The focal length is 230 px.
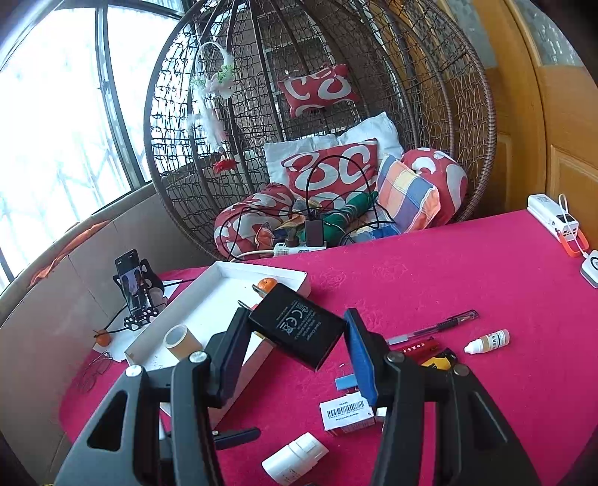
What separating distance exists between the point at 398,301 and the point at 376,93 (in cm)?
89.1

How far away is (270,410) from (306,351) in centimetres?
19.5

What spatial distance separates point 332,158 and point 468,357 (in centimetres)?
79.7

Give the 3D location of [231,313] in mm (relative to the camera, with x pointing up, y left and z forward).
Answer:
(-114, 120, 404)

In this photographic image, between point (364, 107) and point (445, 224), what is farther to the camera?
point (364, 107)

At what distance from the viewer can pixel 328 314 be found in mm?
112

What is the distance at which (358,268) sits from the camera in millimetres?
408

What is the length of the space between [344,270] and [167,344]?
335mm

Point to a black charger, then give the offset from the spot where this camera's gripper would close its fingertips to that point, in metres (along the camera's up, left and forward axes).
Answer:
[296,330], offset (-0.001, 0.001, -0.022)

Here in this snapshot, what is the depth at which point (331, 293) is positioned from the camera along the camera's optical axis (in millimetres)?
377

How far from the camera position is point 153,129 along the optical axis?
21.28 inches

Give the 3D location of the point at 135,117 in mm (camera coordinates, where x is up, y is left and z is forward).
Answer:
(616, 738, 719)

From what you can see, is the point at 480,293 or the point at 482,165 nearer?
the point at 480,293

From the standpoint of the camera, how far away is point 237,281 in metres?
0.49

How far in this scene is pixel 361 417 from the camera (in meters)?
0.17

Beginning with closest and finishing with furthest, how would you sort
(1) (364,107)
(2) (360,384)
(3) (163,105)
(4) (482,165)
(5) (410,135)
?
(2) (360,384) < (4) (482,165) < (3) (163,105) < (5) (410,135) < (1) (364,107)

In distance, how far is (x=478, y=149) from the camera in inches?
15.39

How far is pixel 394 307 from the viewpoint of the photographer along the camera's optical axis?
30.4 cm
